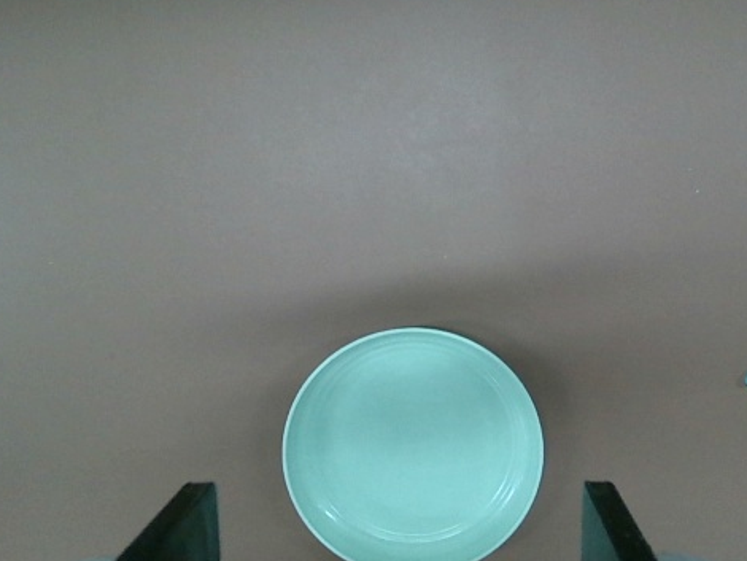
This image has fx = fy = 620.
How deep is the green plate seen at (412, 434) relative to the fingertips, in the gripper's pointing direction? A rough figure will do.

31 cm

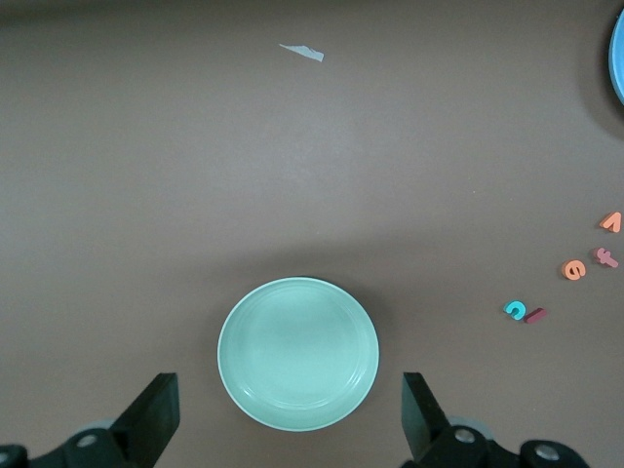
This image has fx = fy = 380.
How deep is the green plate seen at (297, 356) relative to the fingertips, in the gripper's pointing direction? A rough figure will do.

31 cm

